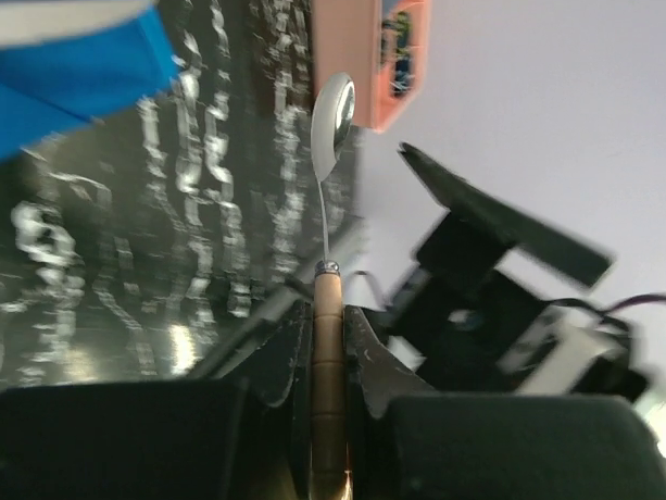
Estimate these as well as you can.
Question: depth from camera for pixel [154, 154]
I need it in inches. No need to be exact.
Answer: 12 in

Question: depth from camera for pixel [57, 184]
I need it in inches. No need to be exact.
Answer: 10 in

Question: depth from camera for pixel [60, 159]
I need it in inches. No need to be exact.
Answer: 10 in

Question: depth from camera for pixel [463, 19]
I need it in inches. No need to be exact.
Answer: 25 in

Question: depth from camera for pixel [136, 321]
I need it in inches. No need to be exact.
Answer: 13 in

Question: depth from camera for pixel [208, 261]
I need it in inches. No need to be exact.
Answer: 16 in

